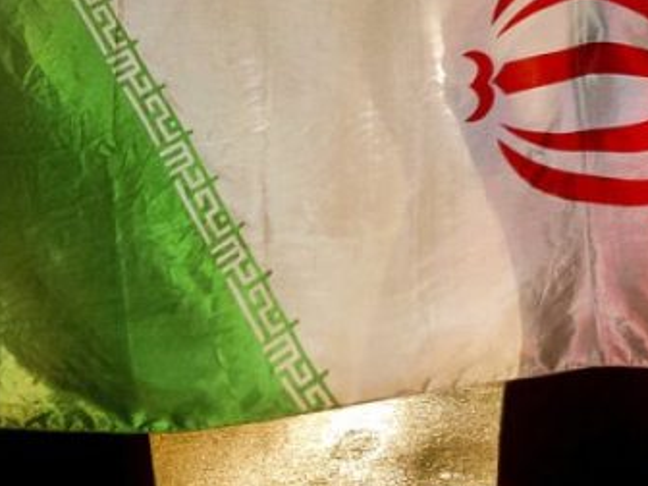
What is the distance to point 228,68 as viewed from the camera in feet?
11.8

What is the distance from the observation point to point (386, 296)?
3508mm

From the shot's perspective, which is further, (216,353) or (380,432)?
(380,432)

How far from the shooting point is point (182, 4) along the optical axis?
3.63 metres

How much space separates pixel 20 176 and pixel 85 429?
0.56 m

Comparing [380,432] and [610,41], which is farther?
[380,432]

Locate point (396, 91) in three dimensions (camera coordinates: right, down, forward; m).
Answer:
(0.16, -0.32, 3.55)

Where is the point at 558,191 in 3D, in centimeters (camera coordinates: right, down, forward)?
(49, -11, 342)

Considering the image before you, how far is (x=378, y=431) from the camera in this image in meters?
10.6

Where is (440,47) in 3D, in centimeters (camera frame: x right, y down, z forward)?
(25, -41, 353)

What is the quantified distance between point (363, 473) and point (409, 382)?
598cm

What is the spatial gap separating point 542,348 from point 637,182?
15.7 inches

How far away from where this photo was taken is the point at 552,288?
3.40 m

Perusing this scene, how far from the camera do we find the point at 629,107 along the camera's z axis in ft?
11.2

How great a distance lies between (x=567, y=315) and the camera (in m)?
3.38

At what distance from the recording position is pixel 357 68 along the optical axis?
11.7 feet

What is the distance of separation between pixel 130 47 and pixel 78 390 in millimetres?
744

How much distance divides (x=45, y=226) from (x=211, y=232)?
1.19 ft

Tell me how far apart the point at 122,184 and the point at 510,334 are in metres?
0.89

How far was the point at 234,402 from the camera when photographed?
11.6ft
